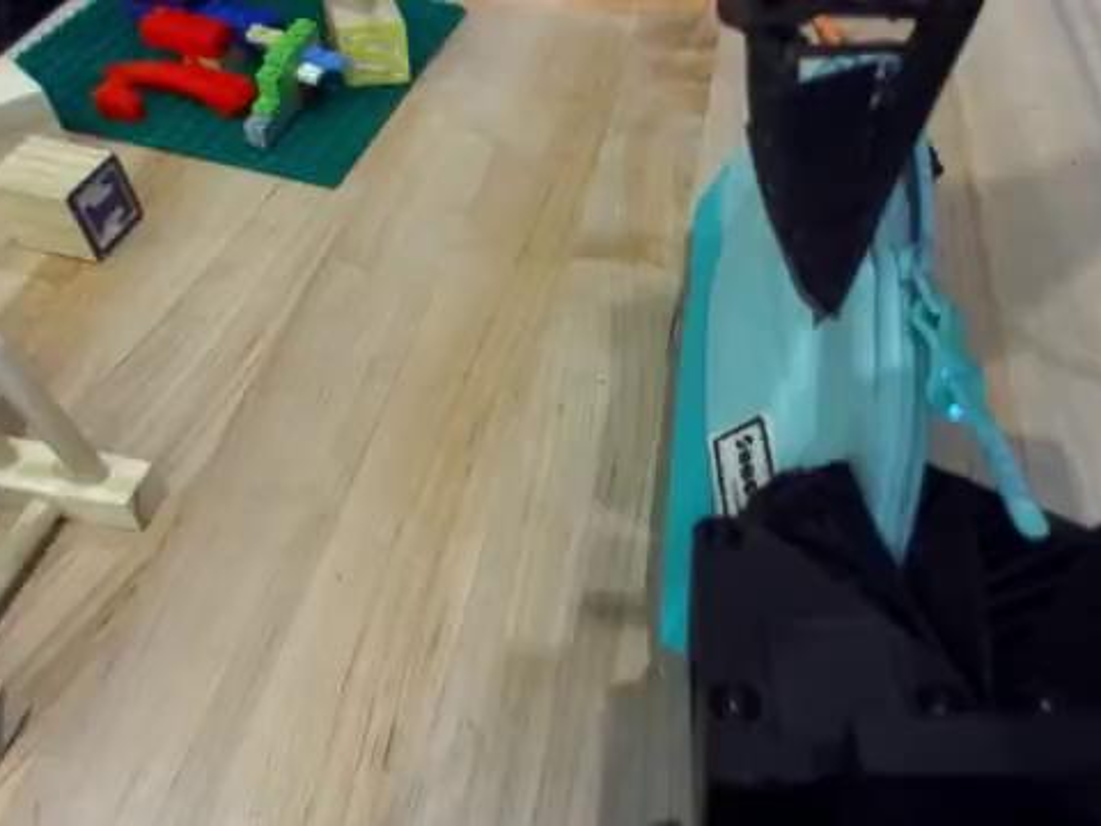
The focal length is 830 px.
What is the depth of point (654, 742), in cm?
22.7
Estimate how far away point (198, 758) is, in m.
0.210
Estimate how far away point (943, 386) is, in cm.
18.4
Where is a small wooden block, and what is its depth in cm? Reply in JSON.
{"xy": [76, 196], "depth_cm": 28.8}
